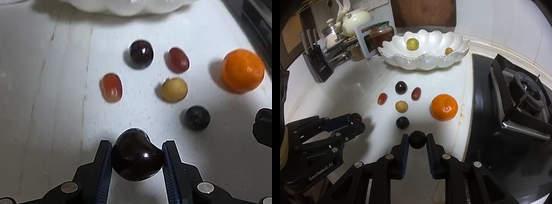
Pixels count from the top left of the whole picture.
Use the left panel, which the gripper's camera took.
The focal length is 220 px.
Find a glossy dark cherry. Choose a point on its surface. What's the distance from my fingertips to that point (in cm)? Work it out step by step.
Where the fingertips would meet: at (136, 147), depth ≈ 13.1 cm
Glossy dark cherry: at (137, 158), depth ≈ 10.7 cm
Forward = object depth - fingertip depth = 10.7 - 13.1 = -2.4 cm
Right of the fingertips ≈ 0.0 cm
Down from the fingertips ≈ 0.0 cm
Distance = √(forward² + right² + down²) = √((-2.4)² + 0.0² + 0.0²) = 2.4 cm
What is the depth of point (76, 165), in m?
0.157
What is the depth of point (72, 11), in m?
0.284
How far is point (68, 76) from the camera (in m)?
0.212
